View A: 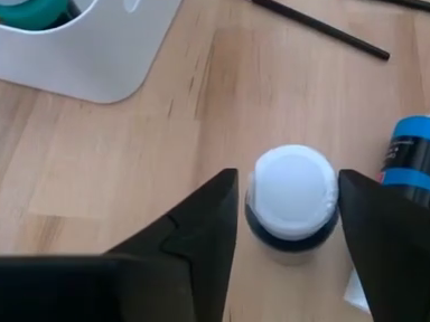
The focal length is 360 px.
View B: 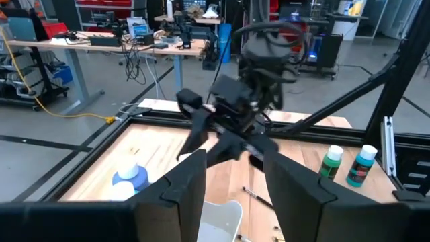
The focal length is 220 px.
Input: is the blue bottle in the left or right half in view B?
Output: left
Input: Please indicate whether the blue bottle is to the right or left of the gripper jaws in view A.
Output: right
